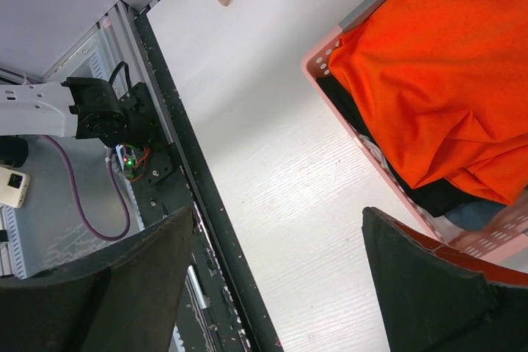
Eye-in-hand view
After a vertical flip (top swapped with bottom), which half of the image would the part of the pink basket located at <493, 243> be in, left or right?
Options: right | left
right
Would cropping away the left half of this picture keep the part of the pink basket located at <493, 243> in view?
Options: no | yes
yes
